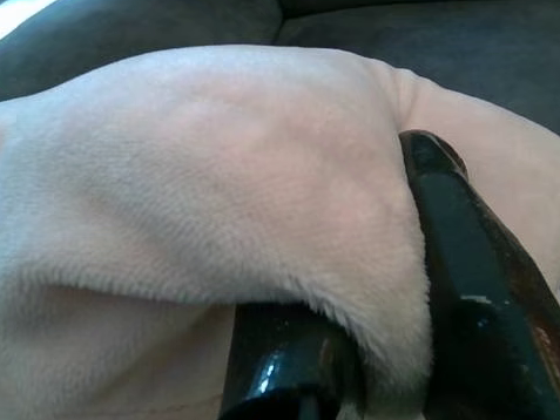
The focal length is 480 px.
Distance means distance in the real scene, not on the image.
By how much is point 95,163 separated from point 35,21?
20.64 inches

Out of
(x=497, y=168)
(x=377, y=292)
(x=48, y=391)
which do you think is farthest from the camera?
(x=497, y=168)

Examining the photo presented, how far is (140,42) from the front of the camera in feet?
1.655

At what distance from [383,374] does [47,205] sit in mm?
49

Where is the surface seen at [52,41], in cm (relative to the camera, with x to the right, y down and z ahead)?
(-21.9, -16.3, 47.0)

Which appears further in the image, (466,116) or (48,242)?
(466,116)

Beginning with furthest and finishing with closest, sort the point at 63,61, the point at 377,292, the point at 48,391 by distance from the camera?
the point at 63,61, the point at 48,391, the point at 377,292

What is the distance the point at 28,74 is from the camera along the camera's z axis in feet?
1.425

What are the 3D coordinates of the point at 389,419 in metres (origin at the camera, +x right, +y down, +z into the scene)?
(0.014, 0.027, 0.062)

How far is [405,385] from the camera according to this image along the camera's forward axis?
0.058m

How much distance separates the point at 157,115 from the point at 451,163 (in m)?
0.044

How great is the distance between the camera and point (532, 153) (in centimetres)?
10.4

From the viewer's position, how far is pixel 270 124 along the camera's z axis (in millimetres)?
61

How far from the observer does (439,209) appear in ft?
0.199

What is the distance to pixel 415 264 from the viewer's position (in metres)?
0.057

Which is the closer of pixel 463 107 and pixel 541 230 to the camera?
pixel 541 230

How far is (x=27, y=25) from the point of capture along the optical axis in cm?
49.3

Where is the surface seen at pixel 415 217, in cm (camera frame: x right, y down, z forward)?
(1.8, 0.1, 6.1)

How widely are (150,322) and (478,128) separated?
0.083 meters

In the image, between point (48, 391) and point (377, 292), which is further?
point (48, 391)

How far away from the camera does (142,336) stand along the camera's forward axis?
0.070m

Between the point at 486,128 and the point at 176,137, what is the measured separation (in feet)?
0.258
